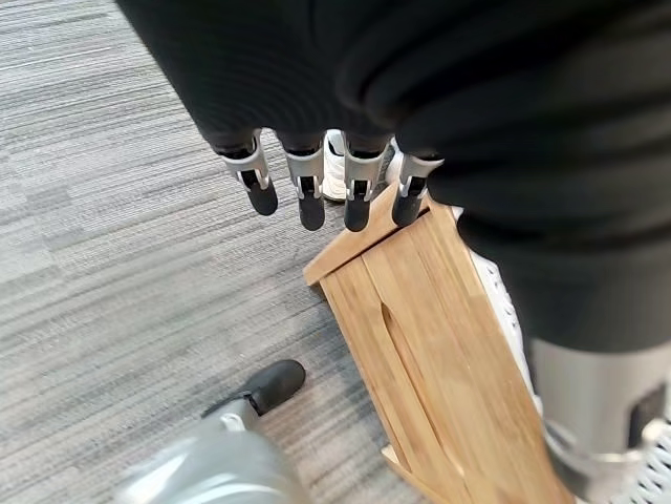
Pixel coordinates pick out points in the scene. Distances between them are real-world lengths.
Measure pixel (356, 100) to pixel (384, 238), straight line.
My estimate is 27.3 cm.
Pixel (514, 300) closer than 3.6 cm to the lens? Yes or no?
no
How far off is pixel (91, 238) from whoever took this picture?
About 53.9 cm.
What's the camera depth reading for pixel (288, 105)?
About 7.4 cm.
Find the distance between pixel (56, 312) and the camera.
Roughly 51.1 cm.
